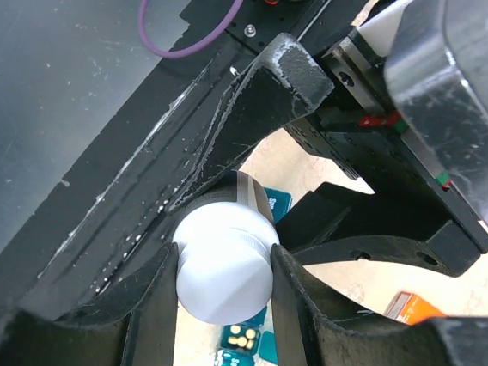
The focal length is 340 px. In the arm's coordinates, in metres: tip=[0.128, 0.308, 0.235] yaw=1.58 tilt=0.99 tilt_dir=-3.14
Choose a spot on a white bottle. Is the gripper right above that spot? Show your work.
White bottle: at (225, 236)
Where the gripper would land: (226, 252)
Error right in the picture ≈ 0.000 m
Error up in the picture ≈ 0.006 m
Picture right, in the arm's axes = (cos(yaw), sin(yaw)) = (cos(1.58), sin(1.58)) = (-0.009, 1.000)
Picture up, in the arm's axes = (-sin(yaw), cos(yaw)) = (-1.000, -0.009)
Move = error right × picture right + error up × picture up = 0.000 × (-0.009, 1.000) + 0.006 × (-1.000, -0.009) = (-0.006, 0.000) m
Goal = tip + move = (0.128, 0.308) + (-0.006, 0.000) = (0.122, 0.308) m
Length of the move = √((-0.006)² + 0.000²) = 0.006 m
Lined up (within 0.02 m)? 0.006 < 0.02, so yes
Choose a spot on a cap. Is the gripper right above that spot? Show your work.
Cap: at (225, 271)
Where the gripper would land: (226, 252)
Error right in the picture ≈ 0.000 m
Error up in the picture ≈ -0.007 m
Picture right, in the arm's axes = (cos(yaw), sin(yaw)) = (cos(1.58), sin(1.58)) = (-0.009, 1.000)
Picture up, in the arm's axes = (-sin(yaw), cos(yaw)) = (-1.000, -0.009)
Move = error right × picture right + error up × picture up = 0.000 × (-0.009, 1.000) + (-0.007) × (-1.000, -0.009) = (0.007, 0.000) m
Goal = tip + move = (0.128, 0.308) + (0.007, 0.000) = (0.135, 0.308) m
Length of the move = √(0.007² + 0.000²) = 0.007 m
Lined up (within 0.02 m)? 0.007 < 0.02, so yes
